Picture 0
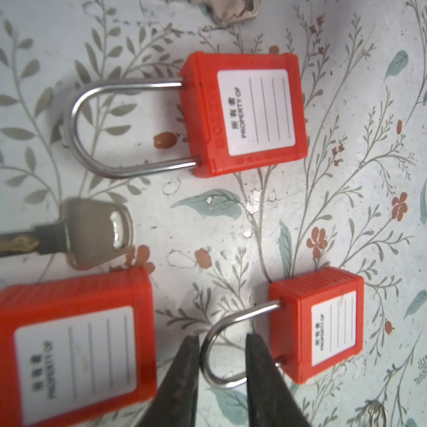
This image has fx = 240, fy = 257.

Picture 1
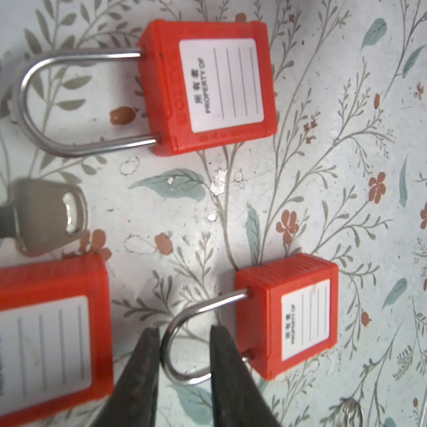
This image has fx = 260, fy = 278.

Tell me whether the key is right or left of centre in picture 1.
left
